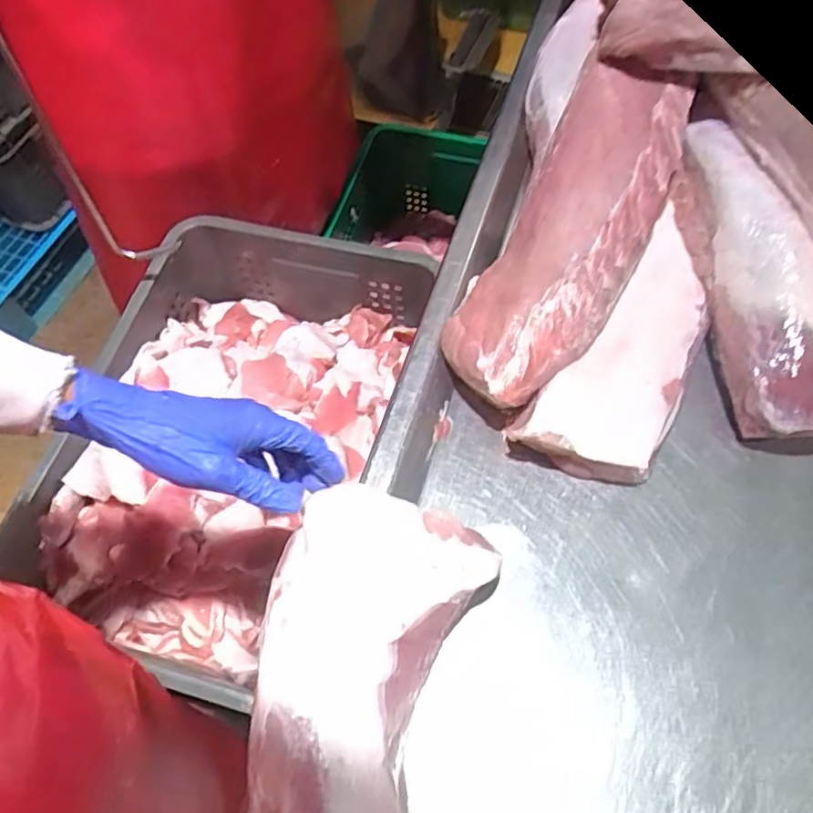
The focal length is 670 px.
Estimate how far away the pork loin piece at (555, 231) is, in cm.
61.6
